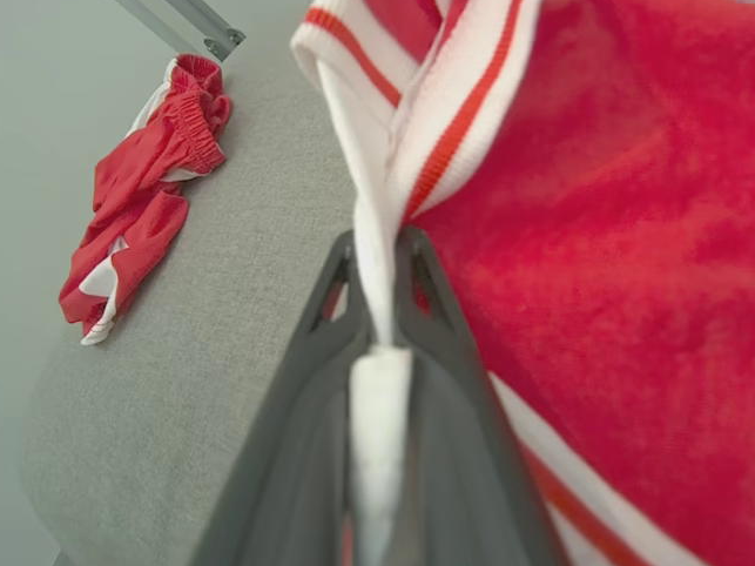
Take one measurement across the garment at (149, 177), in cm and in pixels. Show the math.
Real size ≈ 25.4 cm
Opposite edges: (64, 316), (218, 67)
Apparent size = √((218 − 64)² + (316 − 67)²) = 293 px
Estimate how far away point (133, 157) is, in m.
0.48
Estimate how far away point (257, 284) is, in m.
0.33
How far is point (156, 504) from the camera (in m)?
0.30
